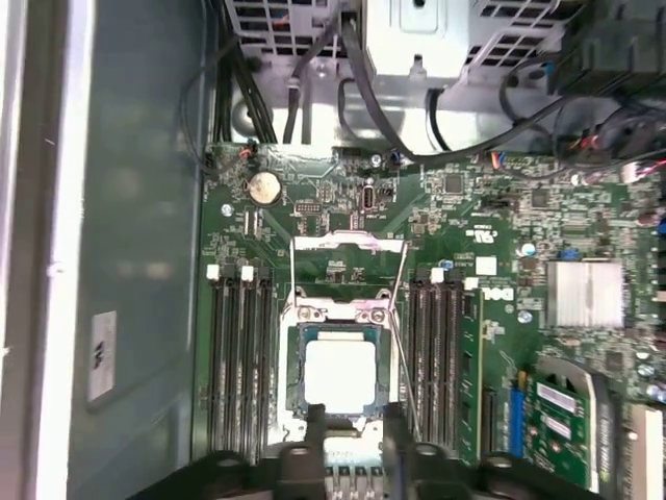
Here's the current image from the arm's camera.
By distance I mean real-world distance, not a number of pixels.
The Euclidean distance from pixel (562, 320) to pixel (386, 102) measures 18.4 cm.
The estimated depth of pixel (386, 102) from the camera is 28.7 cm.
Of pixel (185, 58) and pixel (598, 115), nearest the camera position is pixel (185, 58).
